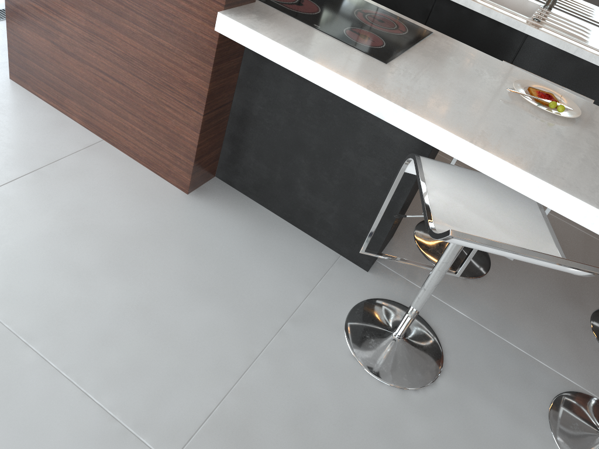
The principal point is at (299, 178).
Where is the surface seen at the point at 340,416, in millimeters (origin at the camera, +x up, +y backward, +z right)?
(-683, -1480, 116)

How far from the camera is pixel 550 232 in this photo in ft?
4.44

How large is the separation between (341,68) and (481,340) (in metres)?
1.11

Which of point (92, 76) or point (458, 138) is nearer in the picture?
point (458, 138)

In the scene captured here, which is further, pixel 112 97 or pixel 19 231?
pixel 112 97

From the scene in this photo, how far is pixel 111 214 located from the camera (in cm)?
184

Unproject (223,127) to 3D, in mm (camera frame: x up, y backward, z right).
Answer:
(198, -2000, -295)

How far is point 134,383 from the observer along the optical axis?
1.39m

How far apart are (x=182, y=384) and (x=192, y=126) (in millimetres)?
878

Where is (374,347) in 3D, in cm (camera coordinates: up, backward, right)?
(-55, -168, 24)

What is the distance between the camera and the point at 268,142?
76.9 inches

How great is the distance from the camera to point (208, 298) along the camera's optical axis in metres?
1.67

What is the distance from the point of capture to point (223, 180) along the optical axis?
2157 mm

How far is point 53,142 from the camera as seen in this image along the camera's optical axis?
2056 millimetres

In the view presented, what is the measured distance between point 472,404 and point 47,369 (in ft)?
4.14

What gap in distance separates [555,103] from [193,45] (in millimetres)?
1191

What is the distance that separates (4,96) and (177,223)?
3.30 ft

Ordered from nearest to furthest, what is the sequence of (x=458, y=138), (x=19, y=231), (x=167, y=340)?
(x=458, y=138) < (x=167, y=340) < (x=19, y=231)

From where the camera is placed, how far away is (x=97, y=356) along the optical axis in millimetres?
1421

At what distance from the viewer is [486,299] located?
204 centimetres

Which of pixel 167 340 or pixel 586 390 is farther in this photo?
pixel 586 390

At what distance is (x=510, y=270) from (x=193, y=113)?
4.87 ft

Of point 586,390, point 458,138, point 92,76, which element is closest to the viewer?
point 458,138
